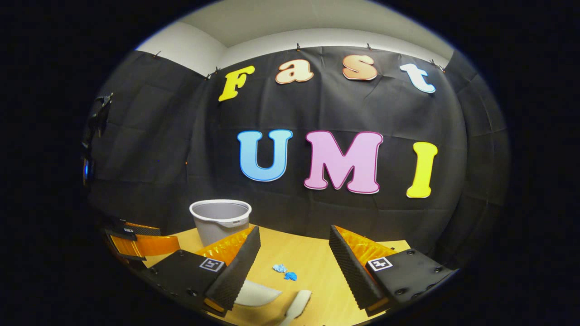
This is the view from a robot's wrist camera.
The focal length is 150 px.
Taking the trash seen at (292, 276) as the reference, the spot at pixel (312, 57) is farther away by 11.7 in.
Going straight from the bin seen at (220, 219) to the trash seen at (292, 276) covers 13.3 in.
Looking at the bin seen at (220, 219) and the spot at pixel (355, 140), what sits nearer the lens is the bin seen at (220, 219).
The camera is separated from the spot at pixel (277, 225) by 30.5 in.
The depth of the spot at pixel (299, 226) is 28.8 in.
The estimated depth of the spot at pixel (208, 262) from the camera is 2.4 in.
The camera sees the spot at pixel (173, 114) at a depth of 28.5 in.
